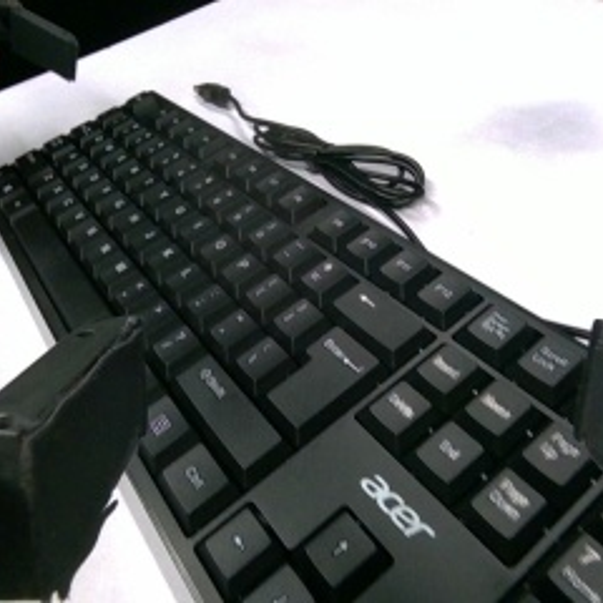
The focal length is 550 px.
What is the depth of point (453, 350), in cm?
16.7
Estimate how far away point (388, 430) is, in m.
0.153
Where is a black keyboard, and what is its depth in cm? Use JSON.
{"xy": [363, 468], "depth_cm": 15.1}
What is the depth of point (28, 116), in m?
0.429
